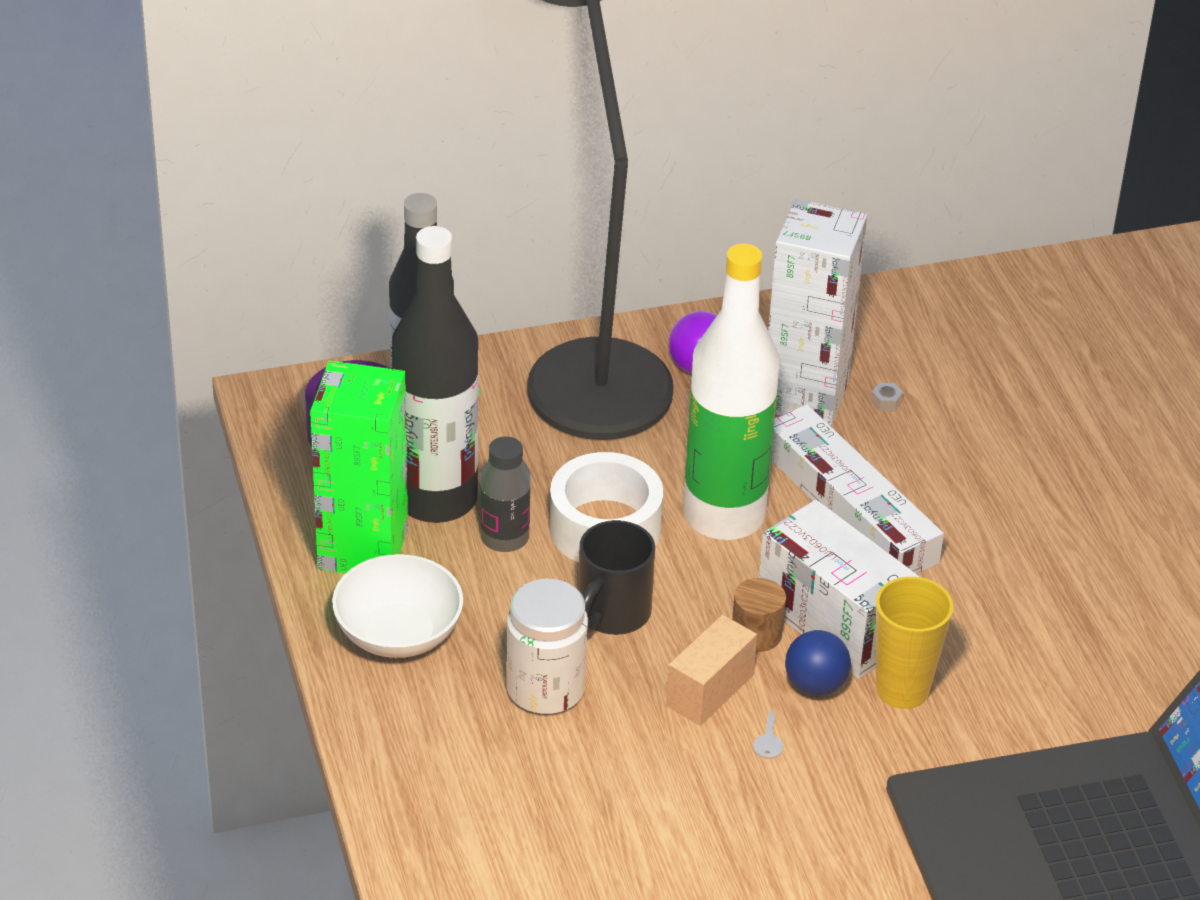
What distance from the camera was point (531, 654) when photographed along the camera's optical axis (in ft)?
8.374

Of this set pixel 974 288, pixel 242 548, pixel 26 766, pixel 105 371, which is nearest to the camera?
pixel 974 288

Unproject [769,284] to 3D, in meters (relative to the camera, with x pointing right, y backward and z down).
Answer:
(0.185, -3.335, -0.181)

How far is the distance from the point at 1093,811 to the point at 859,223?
23.36 inches

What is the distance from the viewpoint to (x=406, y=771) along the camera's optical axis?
2553 mm

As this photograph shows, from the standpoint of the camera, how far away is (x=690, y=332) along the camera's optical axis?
9.503ft

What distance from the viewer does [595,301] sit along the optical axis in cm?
328.1

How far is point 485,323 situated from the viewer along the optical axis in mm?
3259

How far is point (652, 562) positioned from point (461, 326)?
0.865 feet

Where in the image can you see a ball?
[818, 663]

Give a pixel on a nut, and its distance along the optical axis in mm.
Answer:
[886,396], 2921 mm

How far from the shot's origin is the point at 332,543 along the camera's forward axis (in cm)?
270.0

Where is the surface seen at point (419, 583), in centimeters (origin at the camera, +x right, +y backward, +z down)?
(-15.9, -269.2, 11.8)

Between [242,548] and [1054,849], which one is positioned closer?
[1054,849]

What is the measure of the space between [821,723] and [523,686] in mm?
257

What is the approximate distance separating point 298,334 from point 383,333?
0.092 m

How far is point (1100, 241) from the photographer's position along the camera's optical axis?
310.9cm

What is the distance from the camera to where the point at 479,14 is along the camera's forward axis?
2989mm

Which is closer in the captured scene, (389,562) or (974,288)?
(389,562)
